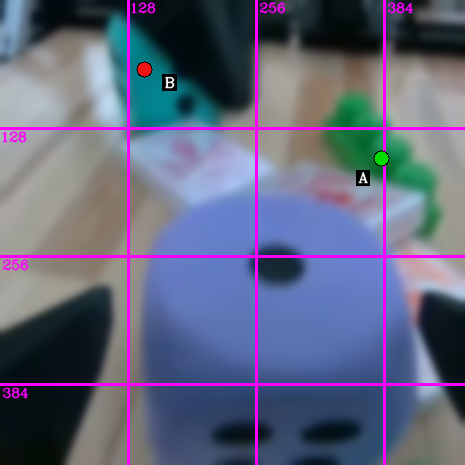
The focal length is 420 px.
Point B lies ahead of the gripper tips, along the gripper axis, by 0.225 m.
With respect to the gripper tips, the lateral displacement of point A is 0.084 m to the right.
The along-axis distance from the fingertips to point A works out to 0.166 m.
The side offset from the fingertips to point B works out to 0.072 m to the left.
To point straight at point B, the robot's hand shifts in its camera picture up.
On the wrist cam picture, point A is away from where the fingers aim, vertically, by 0.008 m up.
